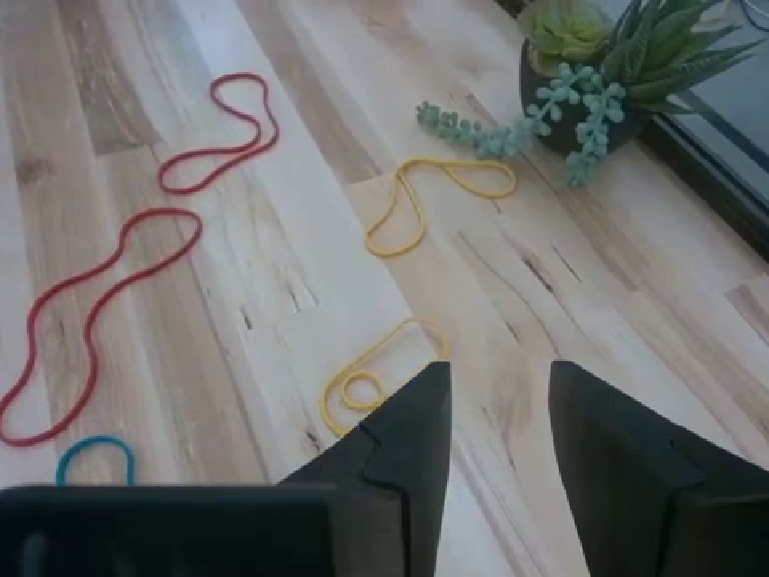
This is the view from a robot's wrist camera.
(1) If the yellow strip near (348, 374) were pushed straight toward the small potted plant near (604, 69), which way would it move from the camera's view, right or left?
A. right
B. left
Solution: A
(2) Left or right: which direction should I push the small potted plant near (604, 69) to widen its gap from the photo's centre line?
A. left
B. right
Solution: B
